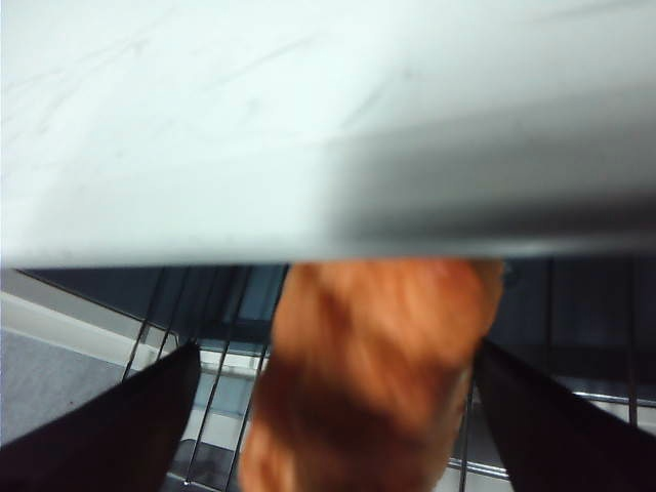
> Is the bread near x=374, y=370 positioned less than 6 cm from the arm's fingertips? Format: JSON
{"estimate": true}
